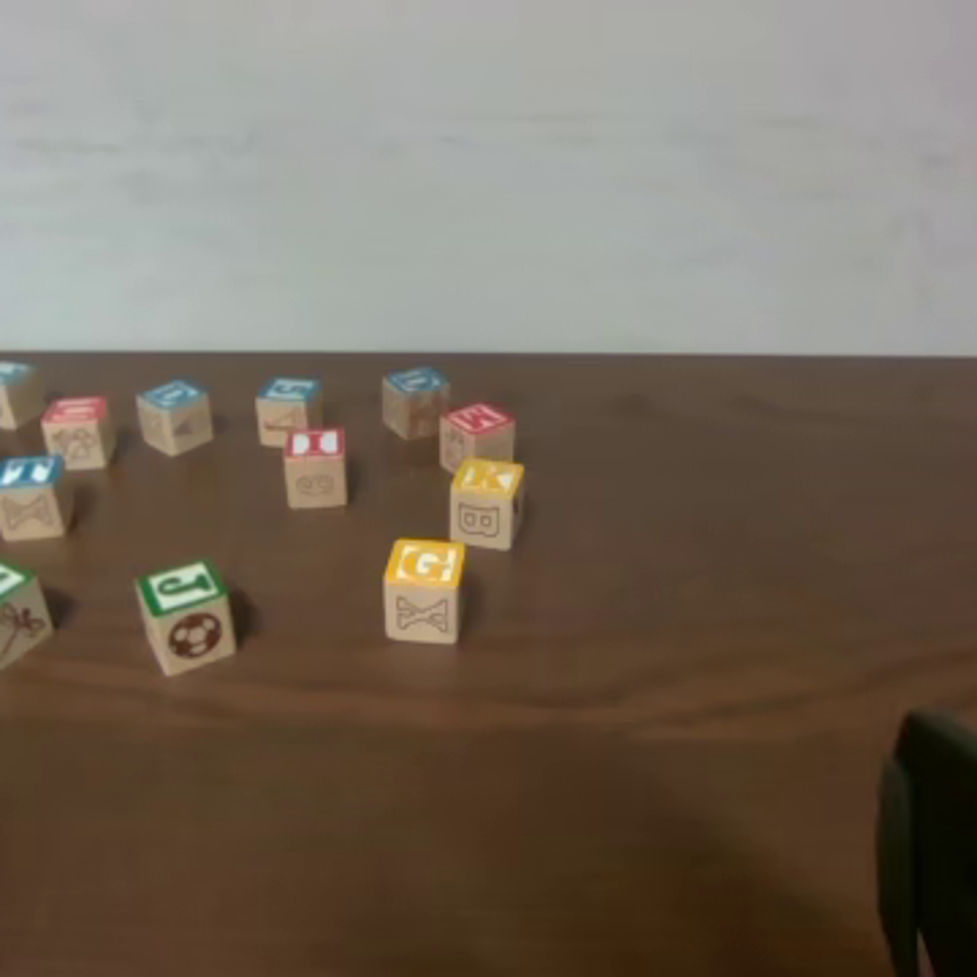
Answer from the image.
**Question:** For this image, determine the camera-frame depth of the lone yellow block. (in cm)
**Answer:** 34.8

